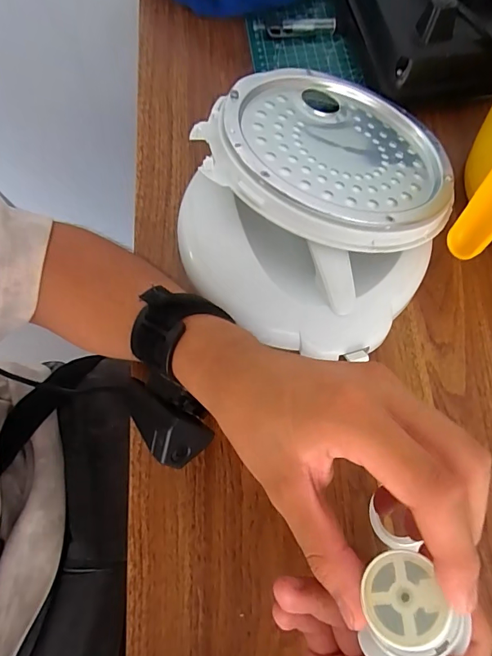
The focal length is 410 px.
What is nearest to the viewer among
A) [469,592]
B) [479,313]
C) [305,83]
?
[469,592]

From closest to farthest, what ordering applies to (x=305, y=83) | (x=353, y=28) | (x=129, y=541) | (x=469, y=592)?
1. (x=469, y=592)
2. (x=129, y=541)
3. (x=305, y=83)
4. (x=353, y=28)

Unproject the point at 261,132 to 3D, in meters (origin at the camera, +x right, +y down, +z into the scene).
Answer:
(0.015, -0.142, 0.319)

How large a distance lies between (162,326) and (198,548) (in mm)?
151

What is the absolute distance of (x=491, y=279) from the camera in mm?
325

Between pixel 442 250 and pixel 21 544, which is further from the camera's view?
pixel 21 544

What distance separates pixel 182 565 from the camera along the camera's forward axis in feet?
0.85

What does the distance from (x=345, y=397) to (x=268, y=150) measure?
0.22m

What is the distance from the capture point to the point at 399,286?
30.3 cm

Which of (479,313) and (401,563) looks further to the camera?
(479,313)

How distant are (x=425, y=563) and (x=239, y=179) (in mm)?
251

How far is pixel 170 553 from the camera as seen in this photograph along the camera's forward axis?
0.26m

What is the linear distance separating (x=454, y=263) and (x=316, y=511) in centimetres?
25.8

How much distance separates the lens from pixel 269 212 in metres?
0.28

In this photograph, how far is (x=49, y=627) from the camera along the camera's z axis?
356 mm

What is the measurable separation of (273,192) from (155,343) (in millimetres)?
128

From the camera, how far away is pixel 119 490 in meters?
0.44

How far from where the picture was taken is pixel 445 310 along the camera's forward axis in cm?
31.9

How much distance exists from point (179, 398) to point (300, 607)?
129mm

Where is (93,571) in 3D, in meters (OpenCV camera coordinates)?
(-0.144, 0.237, 0.391)

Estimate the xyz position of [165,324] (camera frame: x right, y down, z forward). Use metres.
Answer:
(-0.042, 0.000, 0.230)

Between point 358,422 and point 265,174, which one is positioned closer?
point 358,422

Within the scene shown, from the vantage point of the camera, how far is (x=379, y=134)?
0.35m
